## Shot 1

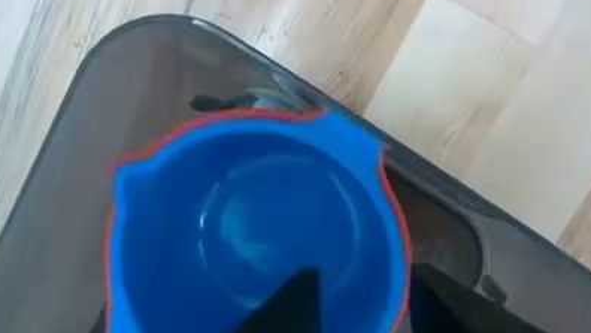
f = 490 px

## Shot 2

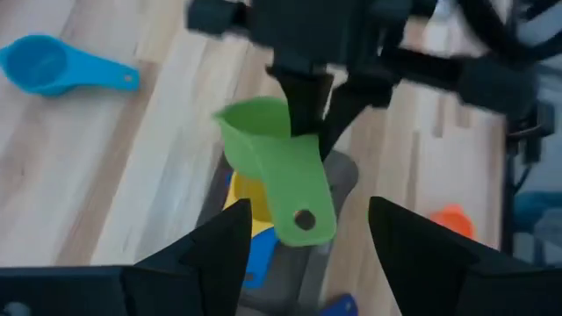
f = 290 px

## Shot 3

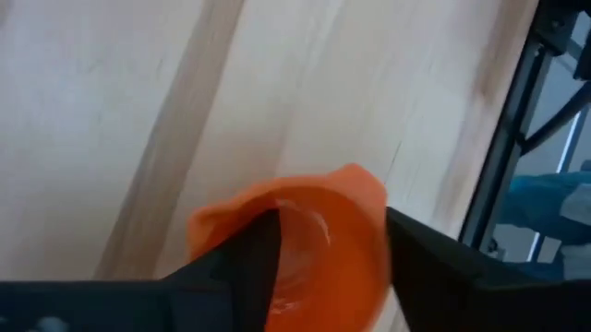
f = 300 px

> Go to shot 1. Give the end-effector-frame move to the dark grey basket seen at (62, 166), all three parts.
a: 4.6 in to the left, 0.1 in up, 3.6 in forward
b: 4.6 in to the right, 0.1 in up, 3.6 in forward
a
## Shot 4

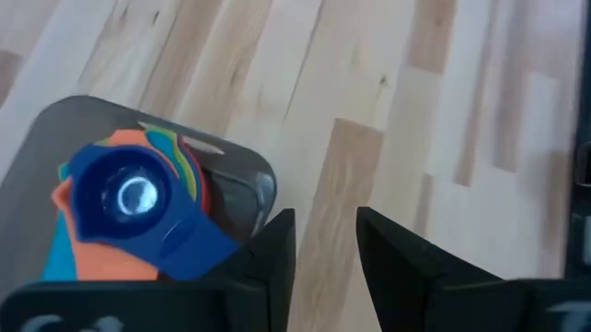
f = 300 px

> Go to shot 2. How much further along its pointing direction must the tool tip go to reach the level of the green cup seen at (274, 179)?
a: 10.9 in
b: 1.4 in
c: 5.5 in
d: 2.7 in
b
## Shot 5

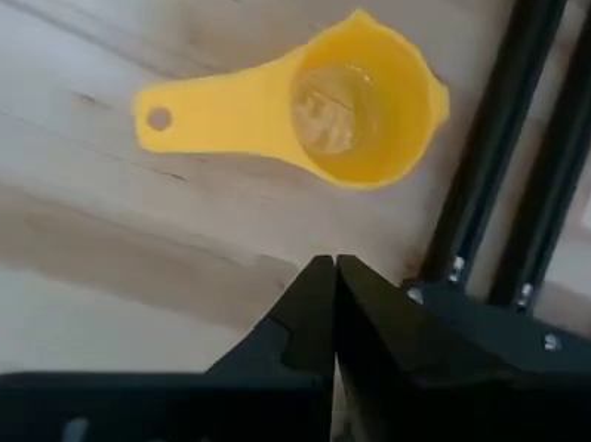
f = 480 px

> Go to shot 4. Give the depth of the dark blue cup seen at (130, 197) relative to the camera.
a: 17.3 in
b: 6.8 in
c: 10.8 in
b
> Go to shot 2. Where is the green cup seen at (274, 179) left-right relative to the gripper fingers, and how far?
0.6 in to the left
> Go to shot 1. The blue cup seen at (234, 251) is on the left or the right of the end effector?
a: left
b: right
a
